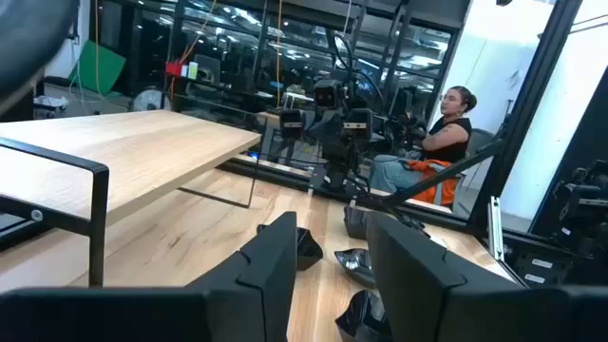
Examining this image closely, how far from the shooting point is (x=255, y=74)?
12.706 feet

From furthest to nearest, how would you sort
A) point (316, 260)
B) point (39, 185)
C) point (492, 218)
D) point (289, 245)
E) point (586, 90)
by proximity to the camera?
point (586, 90) > point (492, 218) > point (316, 260) > point (39, 185) > point (289, 245)

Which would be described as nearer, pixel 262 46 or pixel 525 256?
pixel 525 256

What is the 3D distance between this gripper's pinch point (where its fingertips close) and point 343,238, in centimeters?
48.0

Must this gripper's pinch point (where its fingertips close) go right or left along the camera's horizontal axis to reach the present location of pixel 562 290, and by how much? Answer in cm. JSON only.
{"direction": "right", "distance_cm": 2.0}

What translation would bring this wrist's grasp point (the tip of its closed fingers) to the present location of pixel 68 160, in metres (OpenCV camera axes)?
(-0.146, -0.027, 0.065)

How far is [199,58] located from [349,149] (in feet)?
12.396

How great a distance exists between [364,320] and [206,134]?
1.107 feet

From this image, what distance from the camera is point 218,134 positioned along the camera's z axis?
0.489m

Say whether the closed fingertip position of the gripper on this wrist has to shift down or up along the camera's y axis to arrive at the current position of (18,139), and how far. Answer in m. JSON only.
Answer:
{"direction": "up", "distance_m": 0.051}

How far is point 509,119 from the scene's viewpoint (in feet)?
2.215

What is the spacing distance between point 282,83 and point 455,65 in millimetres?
2171

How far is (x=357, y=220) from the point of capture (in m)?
0.596

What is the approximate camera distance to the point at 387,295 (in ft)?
0.288

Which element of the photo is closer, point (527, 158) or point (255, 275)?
point (255, 275)

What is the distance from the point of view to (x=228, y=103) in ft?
12.979

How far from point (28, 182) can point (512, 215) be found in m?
3.960

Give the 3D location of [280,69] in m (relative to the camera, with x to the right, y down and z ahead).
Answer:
(-0.318, -1.304, 3.839)

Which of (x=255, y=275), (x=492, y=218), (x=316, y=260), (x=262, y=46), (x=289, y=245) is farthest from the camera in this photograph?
(x=262, y=46)

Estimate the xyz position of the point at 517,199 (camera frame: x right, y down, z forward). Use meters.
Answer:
(2.277, 0.268, 3.287)

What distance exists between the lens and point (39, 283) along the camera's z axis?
312 mm

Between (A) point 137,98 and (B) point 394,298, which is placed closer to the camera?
(B) point 394,298

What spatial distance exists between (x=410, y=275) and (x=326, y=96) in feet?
1.883

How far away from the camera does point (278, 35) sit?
3753mm

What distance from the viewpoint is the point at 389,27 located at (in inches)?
144.29

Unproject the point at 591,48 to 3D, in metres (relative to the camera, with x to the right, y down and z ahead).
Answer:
(2.774, -1.219, 2.966)

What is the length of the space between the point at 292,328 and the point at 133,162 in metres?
0.236
